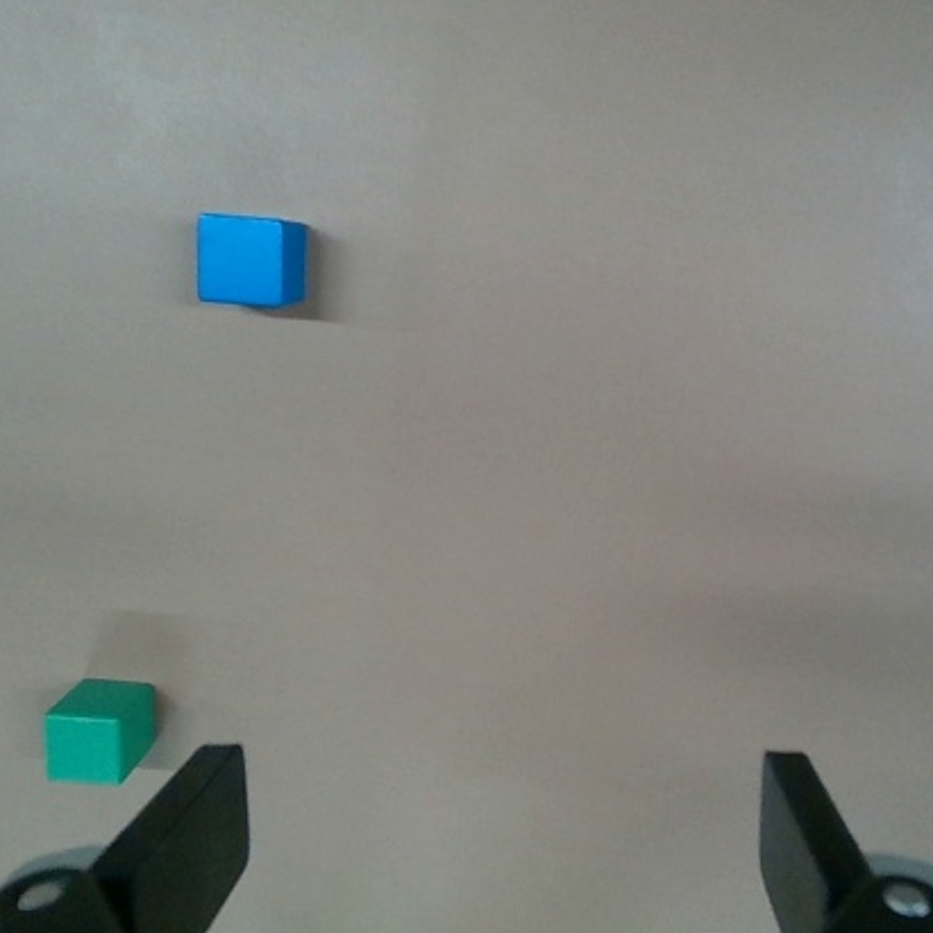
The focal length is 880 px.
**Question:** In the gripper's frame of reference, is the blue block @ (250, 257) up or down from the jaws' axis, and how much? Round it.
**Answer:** 13 cm up

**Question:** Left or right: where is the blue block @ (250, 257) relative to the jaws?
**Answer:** left

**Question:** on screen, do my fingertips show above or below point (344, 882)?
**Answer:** above

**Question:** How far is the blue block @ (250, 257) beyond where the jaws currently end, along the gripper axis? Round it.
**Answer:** roughly 35 cm

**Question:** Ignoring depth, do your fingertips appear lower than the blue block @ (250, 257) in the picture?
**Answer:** yes

